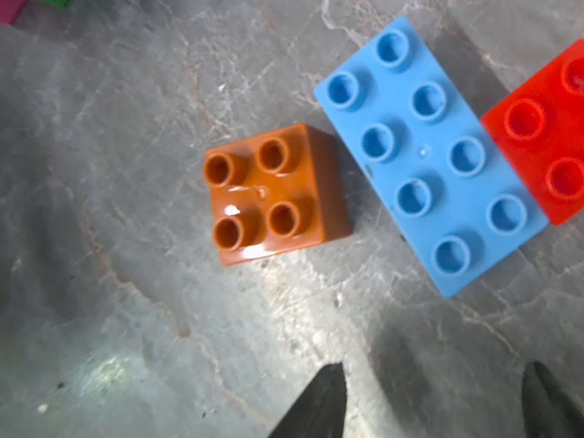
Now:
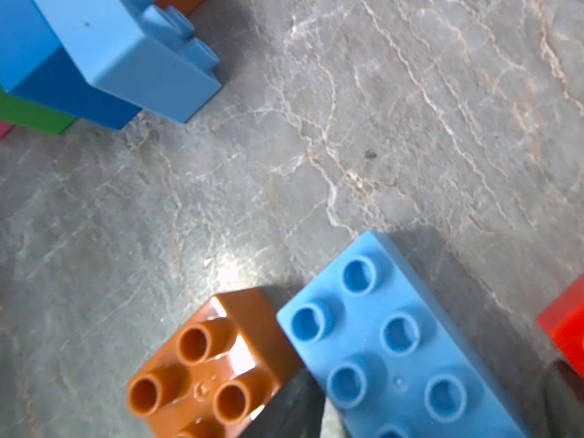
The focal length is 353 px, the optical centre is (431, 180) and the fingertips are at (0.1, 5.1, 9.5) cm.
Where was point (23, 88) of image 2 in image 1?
out of view
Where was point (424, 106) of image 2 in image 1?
out of view
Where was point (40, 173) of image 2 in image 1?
[55, 45]
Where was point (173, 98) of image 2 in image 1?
out of view
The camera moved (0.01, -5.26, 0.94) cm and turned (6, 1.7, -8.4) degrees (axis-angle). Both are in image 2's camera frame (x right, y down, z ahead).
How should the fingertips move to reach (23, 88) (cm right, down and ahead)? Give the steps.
Same point in image 1: out of view, so can't triangulate
Depth ≈ 9.8 cm
Right of the camera = (x − centre x) × depth ÷ focal length = (23 − 431) × 9.8 ÷ 353 = -11.3 cm
Down from the camera = (y − centre y) × depth ÷ focal length = (88 − 180) × 9.8 ÷ 353 = -2.6 cm
Offset = (right, down, depth) − fingertips = (-11.3, -2.6, 9.8) − (0.1, 5.1, 9.5) = (-11.4, -7.7, 0.3) cm
Would closing now pinch that exact spot? no
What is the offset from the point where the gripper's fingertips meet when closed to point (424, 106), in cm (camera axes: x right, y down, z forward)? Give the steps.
Same point in image 1: out of view, so can't triangulate
Depth ≈ 11.5 cm
Right of the camera ≈ -0.2 cm
Down from the camera ≈ -2.2 cm
Offset = (right, down, depth) − fingertips = (-0.2, -2.2, 11.5) − (0.1, 5.1, 9.5) = (-0.3, -7.3, 2.0) cm
Would closing now pinch that exact spot? no
